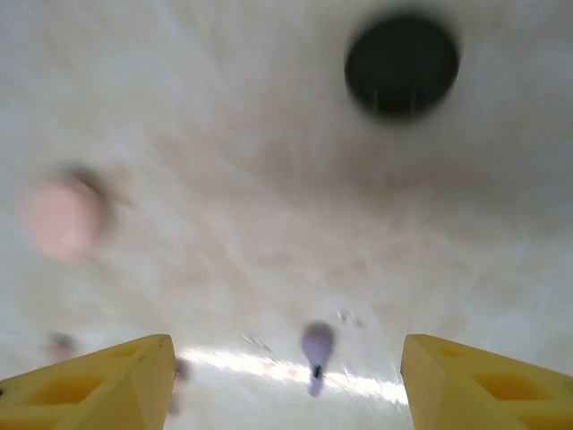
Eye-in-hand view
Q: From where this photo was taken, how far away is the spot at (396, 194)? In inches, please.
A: 6.7 in.
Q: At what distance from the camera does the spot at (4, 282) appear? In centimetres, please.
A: 23.6 cm.
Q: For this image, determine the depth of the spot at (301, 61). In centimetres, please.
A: 18.0 cm.
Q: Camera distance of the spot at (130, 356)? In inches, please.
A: 3.1 in.
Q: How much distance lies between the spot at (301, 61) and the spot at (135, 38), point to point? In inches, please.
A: 4.0 in.
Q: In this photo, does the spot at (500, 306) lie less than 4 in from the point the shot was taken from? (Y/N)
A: N.
